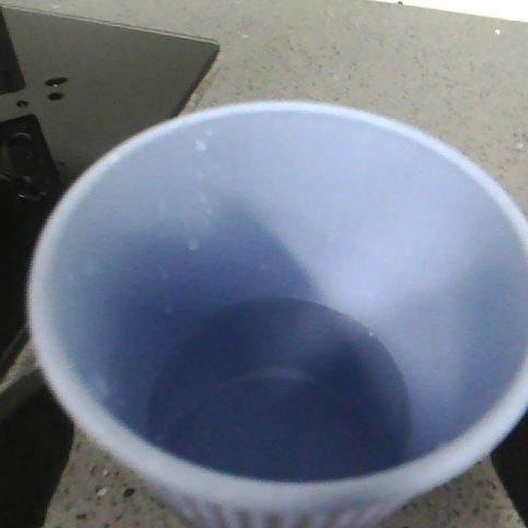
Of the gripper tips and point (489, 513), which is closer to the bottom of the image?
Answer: Point (489, 513)
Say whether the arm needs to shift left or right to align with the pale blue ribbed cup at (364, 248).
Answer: Right
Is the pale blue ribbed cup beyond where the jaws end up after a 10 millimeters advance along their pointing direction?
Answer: Yep
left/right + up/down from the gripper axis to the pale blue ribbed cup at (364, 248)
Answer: Right: 20 millimeters; up: 25 millimeters
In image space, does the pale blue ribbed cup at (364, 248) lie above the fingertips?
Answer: Yep
